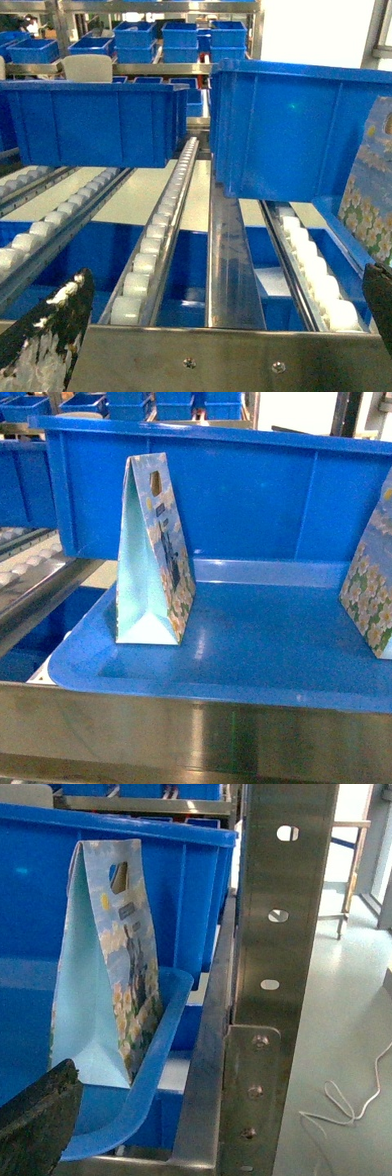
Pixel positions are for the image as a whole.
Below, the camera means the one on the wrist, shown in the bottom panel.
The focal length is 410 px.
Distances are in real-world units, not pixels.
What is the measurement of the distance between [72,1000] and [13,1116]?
17.7cm

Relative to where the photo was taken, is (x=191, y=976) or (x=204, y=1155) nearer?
(x=204, y=1155)

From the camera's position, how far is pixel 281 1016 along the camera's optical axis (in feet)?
0.933

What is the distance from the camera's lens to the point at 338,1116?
1.354 metres

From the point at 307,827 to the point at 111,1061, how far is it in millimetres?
184

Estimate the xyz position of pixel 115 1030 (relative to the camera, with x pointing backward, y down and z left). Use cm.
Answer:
(-25.5, 3.2, 4.9)

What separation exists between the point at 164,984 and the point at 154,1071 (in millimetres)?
168

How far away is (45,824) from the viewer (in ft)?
1.263

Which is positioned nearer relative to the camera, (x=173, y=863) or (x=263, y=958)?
(x=263, y=958)

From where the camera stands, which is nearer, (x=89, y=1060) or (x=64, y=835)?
(x=89, y=1060)

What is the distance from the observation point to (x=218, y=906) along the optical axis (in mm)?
430

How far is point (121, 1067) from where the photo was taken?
0.857ft

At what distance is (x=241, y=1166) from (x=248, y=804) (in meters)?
0.297

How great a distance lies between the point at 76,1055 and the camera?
0.266 m

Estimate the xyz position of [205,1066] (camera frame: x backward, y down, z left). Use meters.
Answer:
(-0.263, 0.056, -0.007)

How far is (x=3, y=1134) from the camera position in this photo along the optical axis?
7.3 centimetres

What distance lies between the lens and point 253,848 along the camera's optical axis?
231 mm

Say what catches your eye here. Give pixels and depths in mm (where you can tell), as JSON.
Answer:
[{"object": "perforated steel post", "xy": [275, 935], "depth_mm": 255}, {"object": "white cable", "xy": [361, 1111]}, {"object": "bag", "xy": [109, 964], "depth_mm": 243}]
